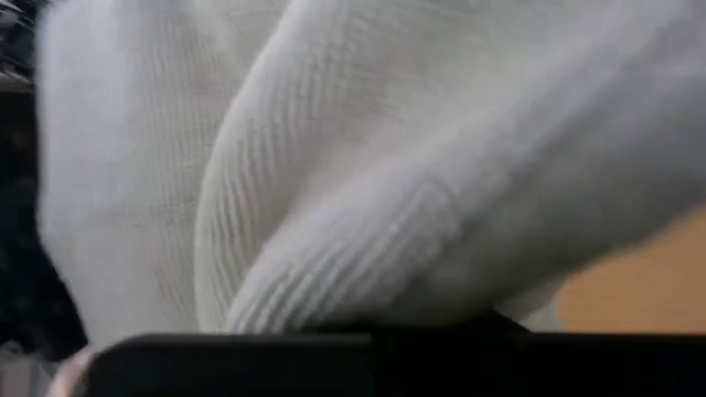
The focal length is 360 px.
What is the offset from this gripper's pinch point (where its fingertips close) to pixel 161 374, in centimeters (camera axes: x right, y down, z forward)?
(-2.9, -0.1, -7.5)

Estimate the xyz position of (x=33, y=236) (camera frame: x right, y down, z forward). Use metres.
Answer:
(-0.121, 0.015, 0.134)

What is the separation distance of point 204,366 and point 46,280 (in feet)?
0.47

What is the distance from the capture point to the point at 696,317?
168mm

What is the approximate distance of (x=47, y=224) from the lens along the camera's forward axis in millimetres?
121

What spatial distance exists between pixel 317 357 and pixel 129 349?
1.8cm

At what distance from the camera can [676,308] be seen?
17.3 centimetres

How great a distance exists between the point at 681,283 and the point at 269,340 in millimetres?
224

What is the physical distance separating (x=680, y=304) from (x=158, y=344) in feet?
0.76

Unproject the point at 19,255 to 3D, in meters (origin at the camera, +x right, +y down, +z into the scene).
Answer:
(-0.125, 0.022, 0.133)

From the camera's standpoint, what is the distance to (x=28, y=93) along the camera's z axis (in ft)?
0.49

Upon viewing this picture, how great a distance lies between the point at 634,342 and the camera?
35 millimetres

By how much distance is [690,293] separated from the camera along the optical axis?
172mm

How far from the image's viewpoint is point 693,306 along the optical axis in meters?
0.17

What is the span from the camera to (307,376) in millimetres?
35

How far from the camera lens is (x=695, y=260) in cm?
17.5

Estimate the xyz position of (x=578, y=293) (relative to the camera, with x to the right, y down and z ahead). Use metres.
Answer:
(0.128, 0.054, 0.199)

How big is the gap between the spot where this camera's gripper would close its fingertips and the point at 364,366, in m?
0.07

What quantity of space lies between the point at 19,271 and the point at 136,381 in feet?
0.47
